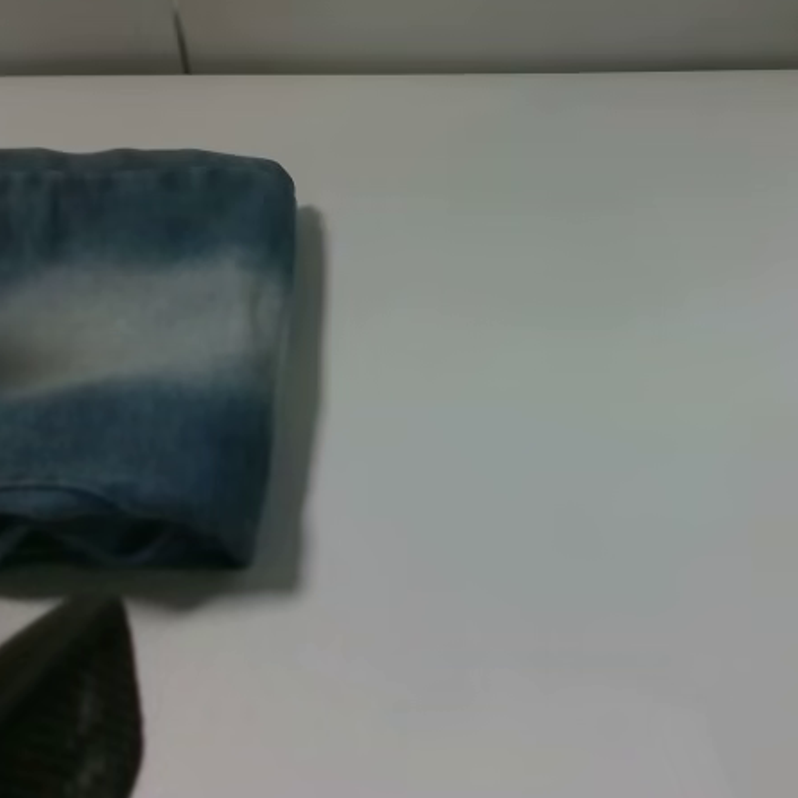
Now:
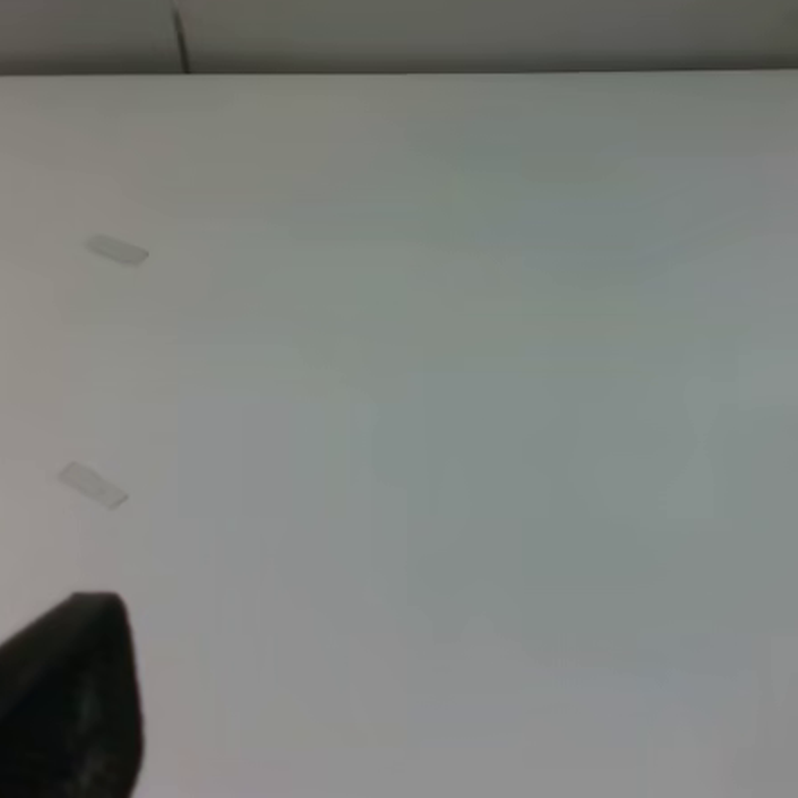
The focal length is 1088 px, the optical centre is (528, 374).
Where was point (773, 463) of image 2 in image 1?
[775, 463]
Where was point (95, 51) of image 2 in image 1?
[95, 50]
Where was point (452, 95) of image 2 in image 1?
[452, 95]
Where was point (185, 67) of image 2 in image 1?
[185, 66]
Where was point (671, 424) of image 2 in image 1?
[672, 423]
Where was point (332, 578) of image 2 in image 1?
[334, 577]
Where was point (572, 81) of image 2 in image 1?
[572, 81]
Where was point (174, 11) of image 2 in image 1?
[174, 10]
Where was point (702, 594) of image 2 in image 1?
[703, 593]
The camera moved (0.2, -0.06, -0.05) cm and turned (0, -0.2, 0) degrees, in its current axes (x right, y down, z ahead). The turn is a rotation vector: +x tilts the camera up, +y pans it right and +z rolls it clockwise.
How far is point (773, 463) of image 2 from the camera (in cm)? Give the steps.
In image 1: (775, 463)
Lens distortion: small
With the camera's turn undone = (775, 463) rotated by (0, 0.2, 0) degrees = (779, 463)
Disparity in x = 779 - 773 = 6 px, too small to triangulate
Depth by eye: about 47.5 cm
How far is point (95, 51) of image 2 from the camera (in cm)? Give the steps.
In image 1: (95, 50)
Lens distortion: small
With the camera's turn undone = (95, 50) rotated by (0, 0.2, 0) degrees = (99, 50)
Disparity in x = 99 - 95 = 4 px, too small to triangulate
Depth by eye: about 64.9 cm
